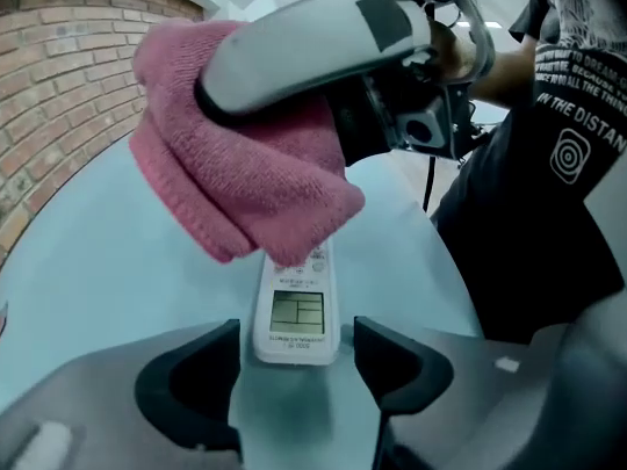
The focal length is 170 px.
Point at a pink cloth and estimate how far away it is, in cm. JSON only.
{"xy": [264, 183], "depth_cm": 6.3}
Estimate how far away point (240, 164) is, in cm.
6.0
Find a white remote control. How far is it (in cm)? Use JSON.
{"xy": [297, 329], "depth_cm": 8.8}
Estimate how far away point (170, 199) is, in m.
0.06
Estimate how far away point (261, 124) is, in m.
0.06
